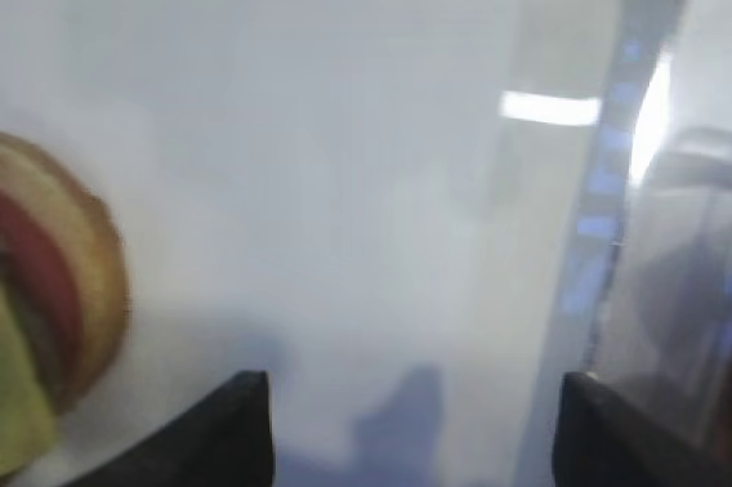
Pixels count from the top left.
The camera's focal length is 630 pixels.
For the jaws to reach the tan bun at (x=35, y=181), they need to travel 10.7 cm left, 3.1 cm up and 7.5 cm forward.
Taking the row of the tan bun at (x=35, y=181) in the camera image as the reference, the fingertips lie below it.
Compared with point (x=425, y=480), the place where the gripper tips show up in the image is higher.
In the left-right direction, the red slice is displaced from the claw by 10.2 cm left.
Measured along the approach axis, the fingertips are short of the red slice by 6.1 cm.
